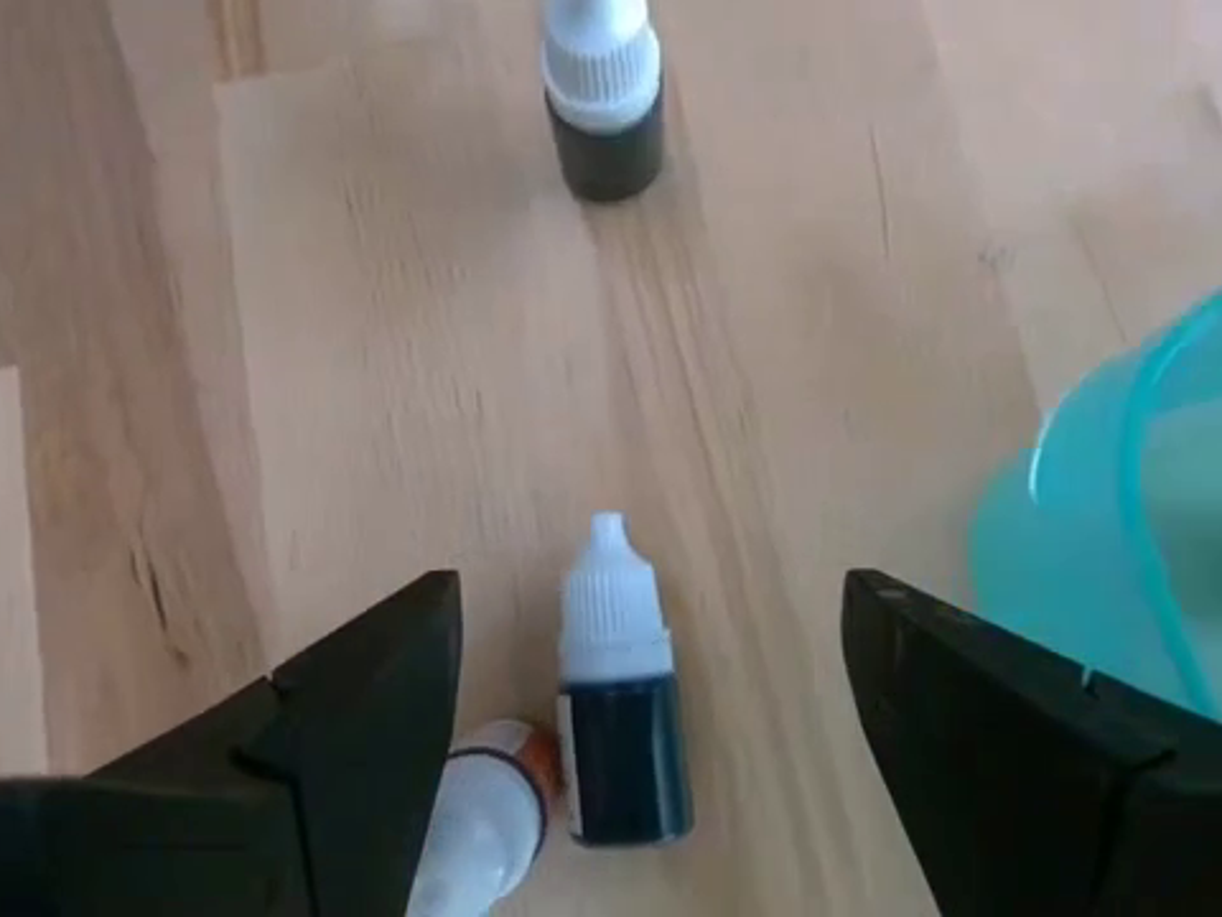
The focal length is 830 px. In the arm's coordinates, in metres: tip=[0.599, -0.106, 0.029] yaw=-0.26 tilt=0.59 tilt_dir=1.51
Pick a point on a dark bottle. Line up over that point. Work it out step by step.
Dark bottle: at (622, 706)
Going straight down, the gripper lands at: (660, 605)
Offset right in the image ≈ -0.006 m
Offset up in the image ≈ -0.014 m
Image right, in the arm's axes = (cos(yaw), sin(yaw)) = (cos(-0.26), sin(-0.26)) = (0.966, -0.257)
Image up, in the arm's axes = (-sin(yaw), cos(yaw)) = (0.257, 0.966)
Move = offset right * image right + offset up * image up = -0.006 * (0.966, -0.257) + (-0.014) * (0.257, 0.966) = (-0.009, -0.012) m
New position = tip + move = (0.599, -0.106) + (-0.009, -0.012) = (0.590, -0.118) m
Length of the move = sqrt((-0.009)^2 + (-0.012)^2) = 0.015 m
Already lined up (within 0.02 m)? 0.015 < 0.02, so yes
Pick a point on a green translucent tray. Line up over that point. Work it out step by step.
Green translucent tray: at (1182, 485)
Going straight down, the gripper lands at: (660, 605)
Offset right in the image ≈ 0.082 m
Offset up in the image ≈ 0.019 m
Image right, in the arm's axes = (cos(yaw), sin(yaw)) = (cos(-0.26), sin(-0.26)) = (0.966, -0.257)
Image up, in the arm's axes = (-sin(yaw), cos(yaw)) = (0.257, 0.966)
Move = offset right * image right + offset up * image up = 0.082 * (0.966, -0.257) + 0.019 * (0.257, 0.966) = (0.084, -0.003) m
New position = tip + move = (0.599, -0.106) + (0.084, -0.003) = (0.683, -0.109) m
Length of the move = sqrt(0.084^2 + (-0.003)^2) = 0.084 m
Already lined up (within 0.02 m)? 0.084 >= 0.02, so no
